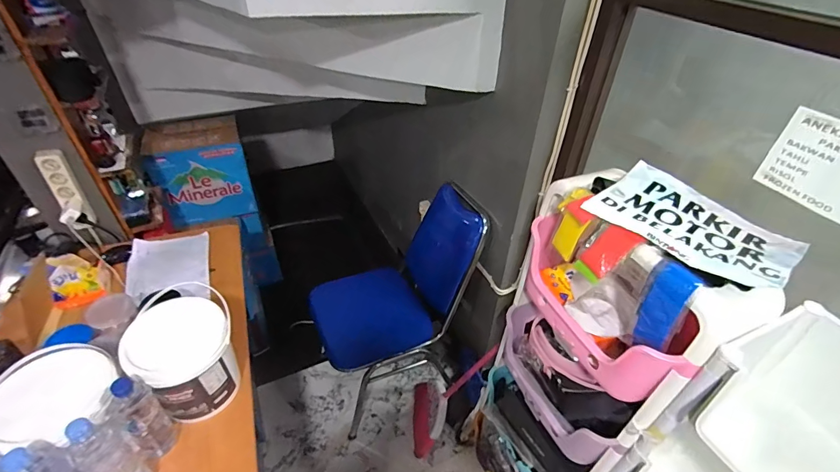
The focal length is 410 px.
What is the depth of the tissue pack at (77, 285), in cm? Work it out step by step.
Opposite edges: (48, 281), (109, 281)
Physical size ~ 17.7 cm
Size in the image = 109 - 48 = 61 px
Depth = focal length * physical size / size in the image = 410 * 17.7 / 61 = 119.0 cm
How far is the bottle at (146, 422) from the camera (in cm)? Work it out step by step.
Opposite edges: (112, 382), (172, 447)
Physical size ~ 17.1 cm
Size in the image = sqrt((172 - 112)**2 + (447 - 382)**2) = 88 px
Depth = focal length * physical size / size in the image = 410 * 17.1 / 88 = 79.7 cm
